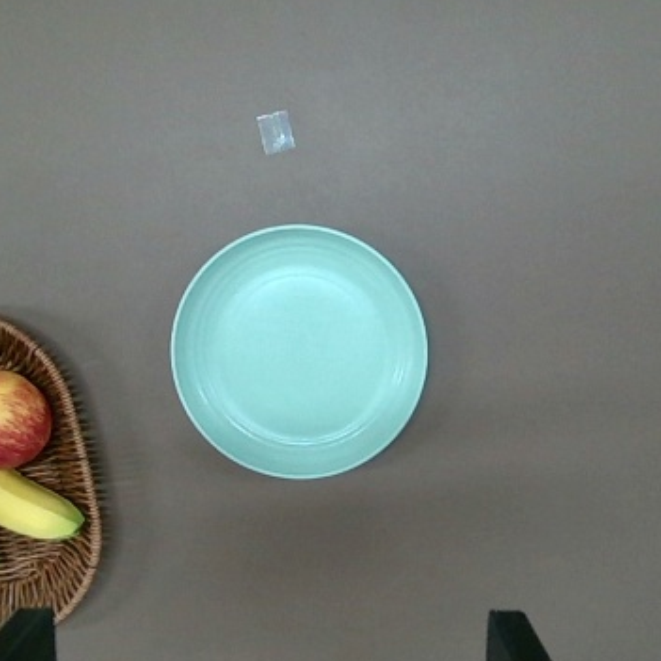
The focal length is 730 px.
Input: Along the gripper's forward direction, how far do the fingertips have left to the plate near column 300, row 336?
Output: ~0.421 meters
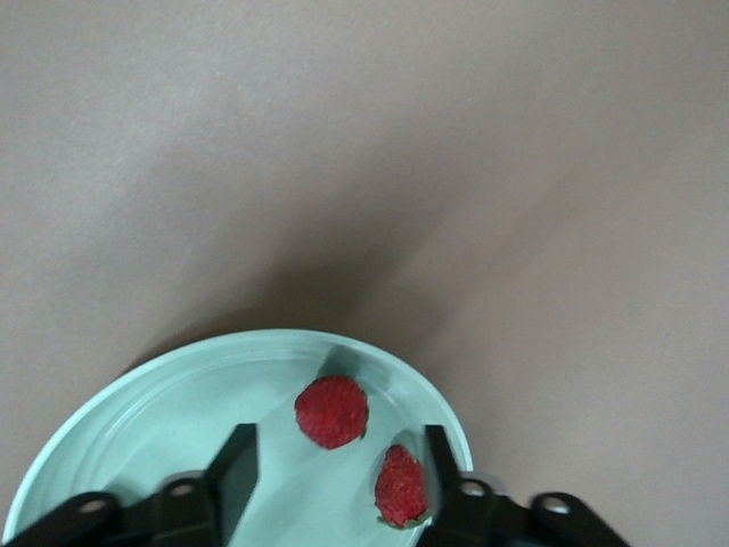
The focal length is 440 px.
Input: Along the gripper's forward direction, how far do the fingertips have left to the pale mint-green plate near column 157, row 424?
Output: ~0.026 meters
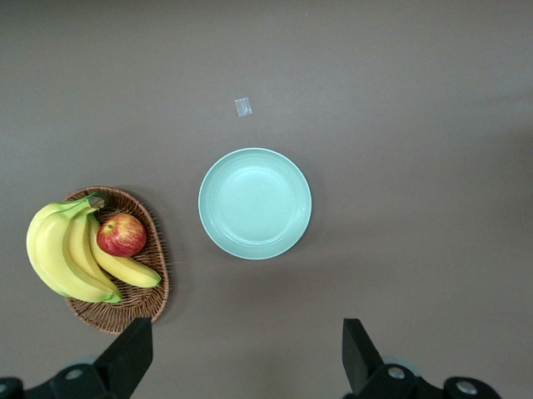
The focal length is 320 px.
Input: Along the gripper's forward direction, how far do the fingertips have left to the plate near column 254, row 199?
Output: ~0.422 meters
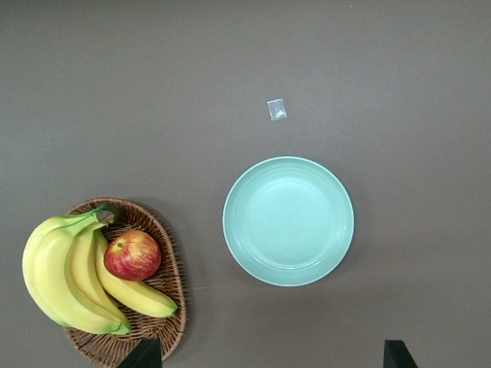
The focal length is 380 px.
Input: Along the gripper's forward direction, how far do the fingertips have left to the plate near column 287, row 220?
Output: ~0.423 meters
